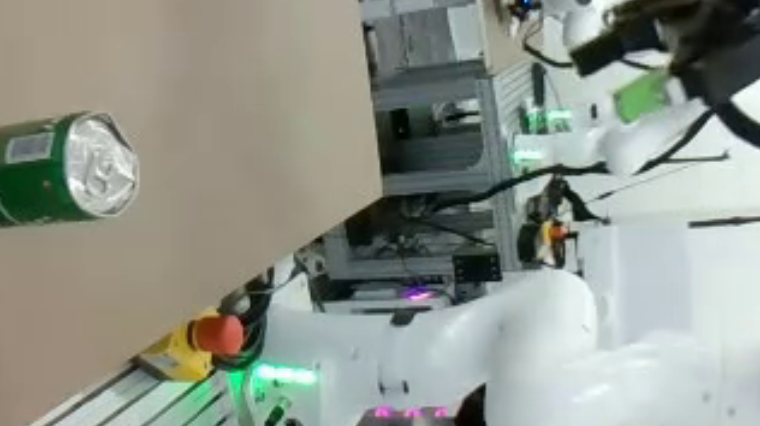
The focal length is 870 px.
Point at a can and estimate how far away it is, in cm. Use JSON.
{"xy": [63, 167], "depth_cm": 37.8}
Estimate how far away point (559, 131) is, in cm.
291.2
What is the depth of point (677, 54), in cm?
50.2
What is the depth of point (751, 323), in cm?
424.1
